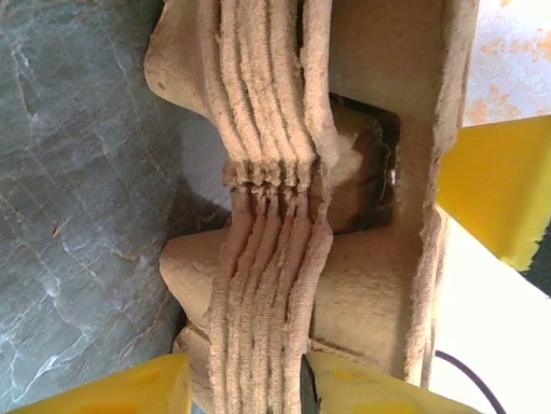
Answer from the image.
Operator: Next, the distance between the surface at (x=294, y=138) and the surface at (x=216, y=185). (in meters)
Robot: 0.087
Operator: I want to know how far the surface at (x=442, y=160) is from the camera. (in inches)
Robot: 4.3
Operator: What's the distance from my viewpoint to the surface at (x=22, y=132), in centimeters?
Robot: 10.0
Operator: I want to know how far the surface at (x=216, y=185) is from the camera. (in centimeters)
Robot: 18.2
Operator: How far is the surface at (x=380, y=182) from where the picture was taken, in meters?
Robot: 0.120
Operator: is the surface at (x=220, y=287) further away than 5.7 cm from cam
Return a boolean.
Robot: true
